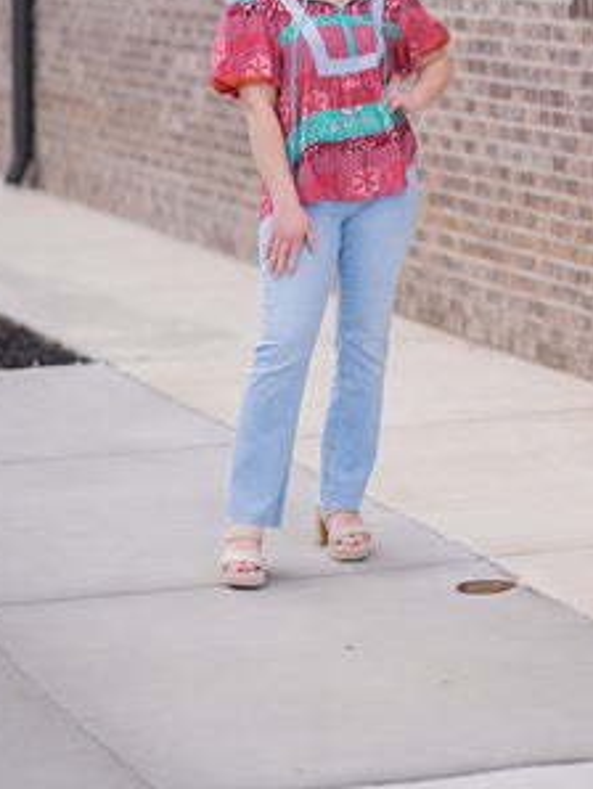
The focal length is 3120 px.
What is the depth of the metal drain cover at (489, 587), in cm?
715.5
